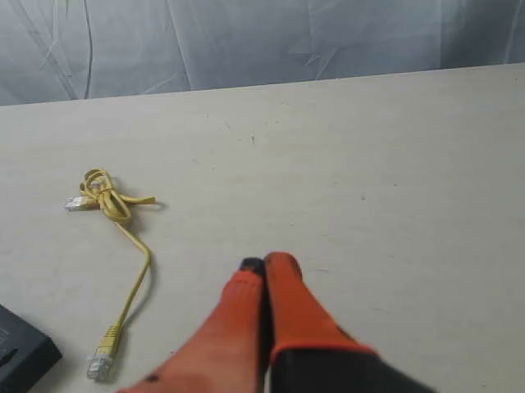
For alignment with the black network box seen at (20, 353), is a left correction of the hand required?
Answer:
yep
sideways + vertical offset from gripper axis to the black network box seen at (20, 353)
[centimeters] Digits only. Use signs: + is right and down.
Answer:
[-16.3, 13.2]
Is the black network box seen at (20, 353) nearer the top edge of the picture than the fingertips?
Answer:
nope
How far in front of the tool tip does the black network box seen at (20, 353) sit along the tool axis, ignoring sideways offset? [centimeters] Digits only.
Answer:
11.8
